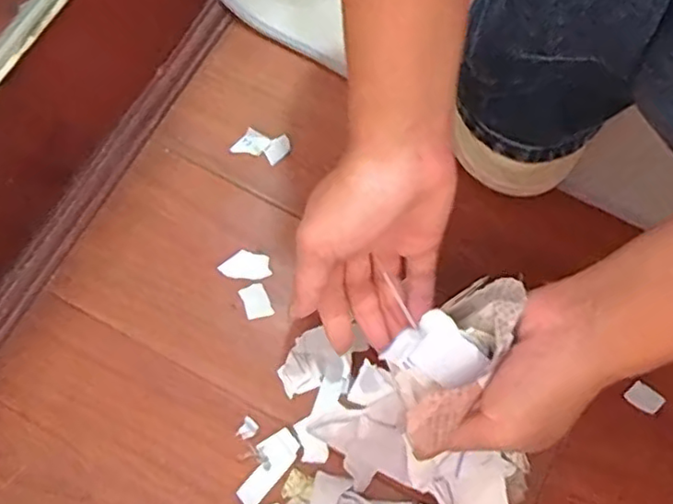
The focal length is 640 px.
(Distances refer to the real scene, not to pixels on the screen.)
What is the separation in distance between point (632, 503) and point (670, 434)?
0.06 m

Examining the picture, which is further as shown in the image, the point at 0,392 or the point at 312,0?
the point at 312,0

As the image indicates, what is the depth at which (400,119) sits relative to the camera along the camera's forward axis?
289mm

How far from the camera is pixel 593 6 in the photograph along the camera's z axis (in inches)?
11.08

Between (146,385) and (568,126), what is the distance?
0.32m

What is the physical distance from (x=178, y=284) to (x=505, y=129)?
0.24m

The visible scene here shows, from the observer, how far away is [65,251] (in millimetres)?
446

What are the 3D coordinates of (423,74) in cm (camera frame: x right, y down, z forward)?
(3.8, -7.8, 28.2)

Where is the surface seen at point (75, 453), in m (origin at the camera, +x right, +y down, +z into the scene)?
(-0.169, 0.130, 0.415)

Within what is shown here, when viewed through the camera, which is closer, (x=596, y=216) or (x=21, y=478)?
(x=21, y=478)

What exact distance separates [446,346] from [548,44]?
158mm

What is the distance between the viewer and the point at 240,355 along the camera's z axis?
434 mm

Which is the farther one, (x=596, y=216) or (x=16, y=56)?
(x=596, y=216)

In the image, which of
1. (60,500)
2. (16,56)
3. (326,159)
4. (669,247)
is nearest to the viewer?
(669,247)

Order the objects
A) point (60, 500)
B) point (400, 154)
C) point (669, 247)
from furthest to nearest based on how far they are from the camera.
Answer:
1. point (60, 500)
2. point (400, 154)
3. point (669, 247)

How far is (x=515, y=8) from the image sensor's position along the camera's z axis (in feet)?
1.00

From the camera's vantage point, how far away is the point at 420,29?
27.4 centimetres

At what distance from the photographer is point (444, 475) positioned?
1.147 ft

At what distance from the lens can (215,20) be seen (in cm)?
49.1

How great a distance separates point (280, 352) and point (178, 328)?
2.82 inches

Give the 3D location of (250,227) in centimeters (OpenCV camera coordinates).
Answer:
(-6.1, -1.7, 45.7)

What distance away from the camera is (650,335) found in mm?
273

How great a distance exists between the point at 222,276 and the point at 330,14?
0.22m
